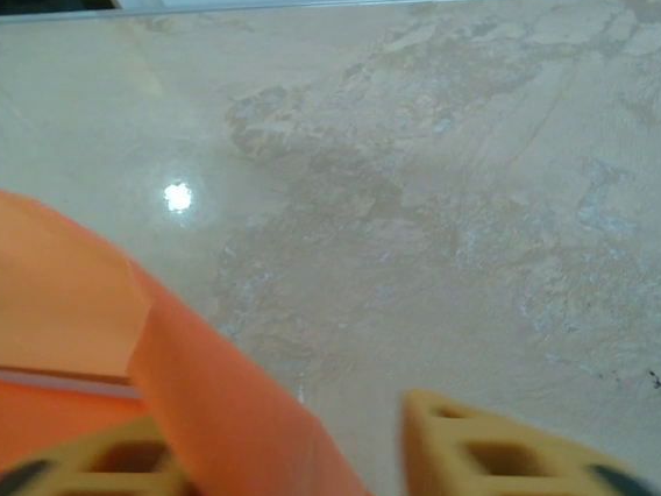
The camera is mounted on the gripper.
### How far from the surface at column 290, row 217 is the surface at column 130, row 453, in cm? Round it.
26 cm

### Which is further into the scene, the surface at column 480, row 58 or the surface at column 553, row 380?
The surface at column 480, row 58

### Is the surface at column 290, row 217 nearer the camera than the surface at column 130, row 453, or is it the reverse?
The surface at column 130, row 453

### What depth would a depth sensor at the camera report for the surface at column 104, row 54, in cm? Round it.
47 cm

### distance from camera to the surface at column 456, row 312, in cm? Round it.
27 cm

### If I'm looking through this camera, how far away is the surface at column 137, row 157, in cm? Round it.
38 cm

